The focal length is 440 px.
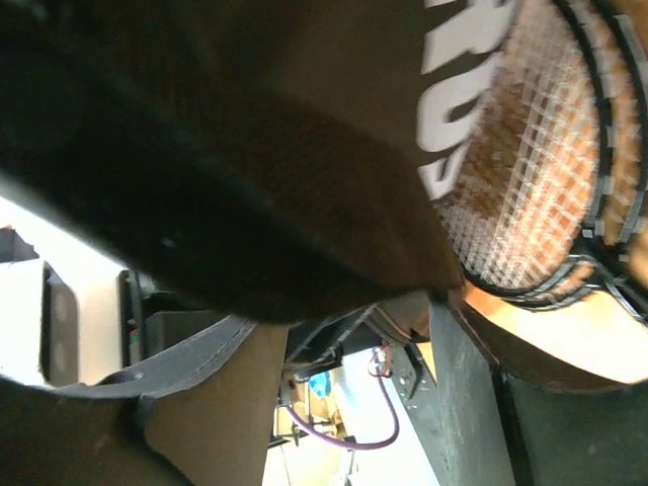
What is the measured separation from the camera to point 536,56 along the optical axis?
21.3 cm

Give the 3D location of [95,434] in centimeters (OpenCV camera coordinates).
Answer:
(-2.4, 2.0, 4.8)

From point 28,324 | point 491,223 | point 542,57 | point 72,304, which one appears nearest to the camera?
point 28,324

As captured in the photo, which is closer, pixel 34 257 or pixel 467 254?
pixel 34 257

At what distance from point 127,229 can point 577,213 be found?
211 mm

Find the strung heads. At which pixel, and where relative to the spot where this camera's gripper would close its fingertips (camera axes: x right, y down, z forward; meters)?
[541,172], offset (0.113, -0.056, 0.078)

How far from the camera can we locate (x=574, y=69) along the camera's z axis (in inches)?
7.53

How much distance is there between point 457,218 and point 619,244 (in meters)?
0.141

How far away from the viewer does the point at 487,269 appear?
11.66 inches

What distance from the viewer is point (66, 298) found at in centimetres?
17.1

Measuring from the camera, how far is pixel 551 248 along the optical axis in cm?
23.0

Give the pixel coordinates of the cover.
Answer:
[237, 152]

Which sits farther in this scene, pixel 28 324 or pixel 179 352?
pixel 28 324

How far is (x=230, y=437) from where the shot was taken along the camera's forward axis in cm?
8.2

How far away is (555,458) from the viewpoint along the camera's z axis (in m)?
0.054

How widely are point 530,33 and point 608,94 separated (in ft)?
0.202

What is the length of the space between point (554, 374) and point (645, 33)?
0.551 ft

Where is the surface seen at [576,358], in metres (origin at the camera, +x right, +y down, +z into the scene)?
(0.147, 0.067, 0.240)

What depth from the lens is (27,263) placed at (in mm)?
150
